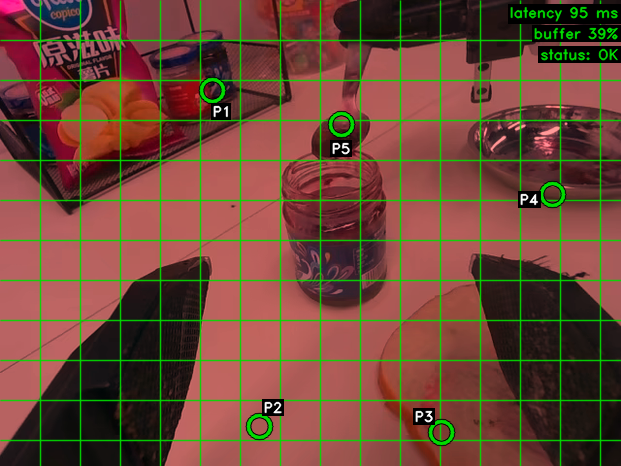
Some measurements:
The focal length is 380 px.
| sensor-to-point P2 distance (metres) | 0.191 |
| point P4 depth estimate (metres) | 0.279 |
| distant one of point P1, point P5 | point P1 |
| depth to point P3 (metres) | 0.164 |
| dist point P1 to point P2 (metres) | 0.463 |
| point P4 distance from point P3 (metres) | 0.202 |
